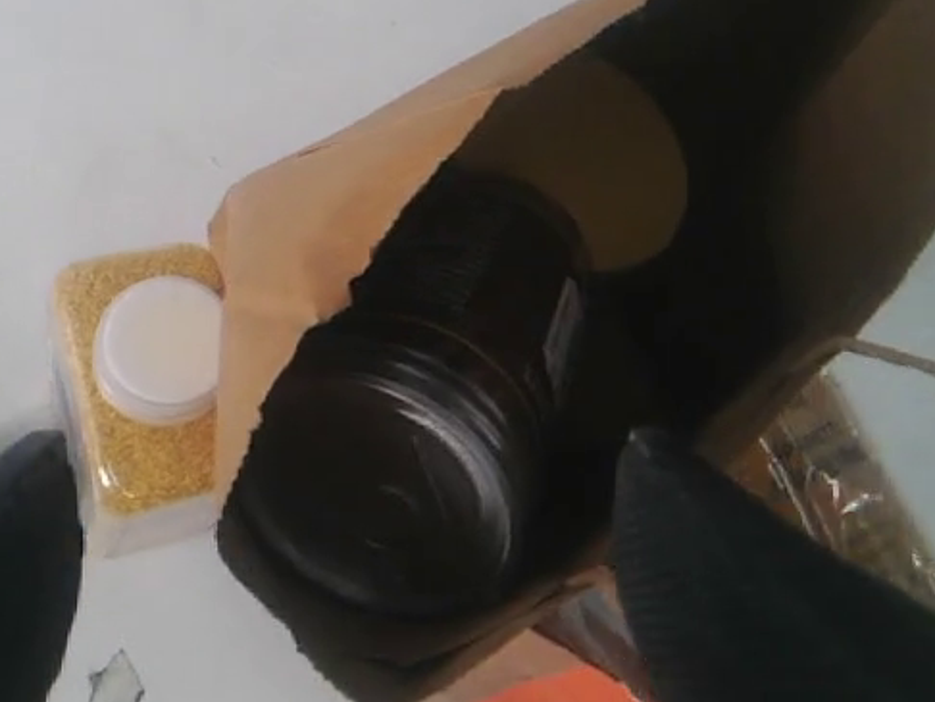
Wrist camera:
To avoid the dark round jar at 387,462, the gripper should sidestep left.
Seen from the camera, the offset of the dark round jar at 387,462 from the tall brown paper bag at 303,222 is 0.02 meters right, 0.06 meters down and 0.00 meters back.
